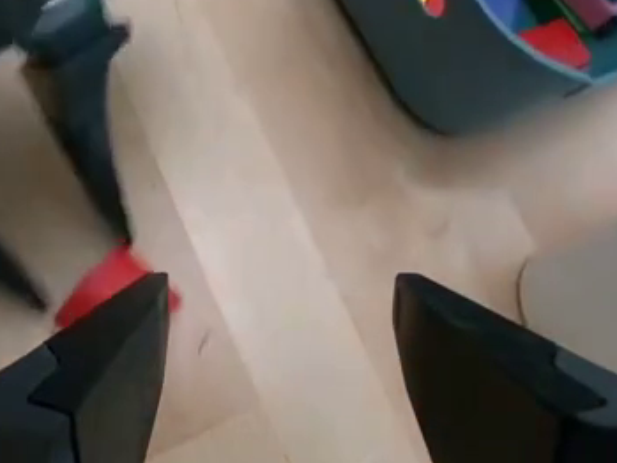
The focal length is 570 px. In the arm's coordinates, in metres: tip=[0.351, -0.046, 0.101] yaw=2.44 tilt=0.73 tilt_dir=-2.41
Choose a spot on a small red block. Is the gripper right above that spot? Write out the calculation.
Small red block: pixel (128, 264)
Spot straight below the gripper: (220, 350)
Gap right in the image ≈ -0.035 m
Gap up in the image ≈ 0.029 m
Image right, in the arm's axes = (cos(yaw), sin(yaw)) = (cos(2.44), sin(2.44)) = (-0.764, 0.645)
Image up, in the arm's axes = (-sin(yaw), cos(yaw)) = (-0.645, -0.764)
Move = gap right × image right + gap up × image up = -0.035 × (-0.764, 0.645) + 0.029 × (-0.645, -0.764) = (0.008, -0.045) m
Goal = tip + move = (0.351, -0.046) + (0.008, -0.045) = (0.359, -0.091) m
Length of the move = √(0.008² + (-0.045)²) = 0.046 m
Lined up (within 0.02 m)? 0.046 ≥ 0.02, so no
